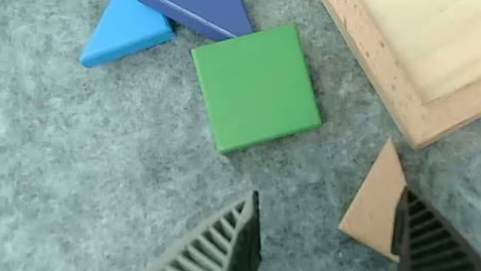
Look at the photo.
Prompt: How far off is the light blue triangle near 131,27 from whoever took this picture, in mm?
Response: 147 mm

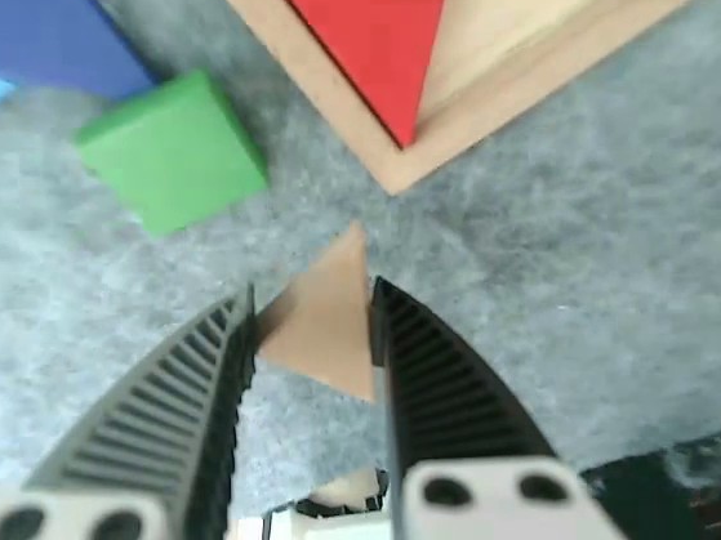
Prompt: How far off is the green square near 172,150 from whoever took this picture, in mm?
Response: 137 mm

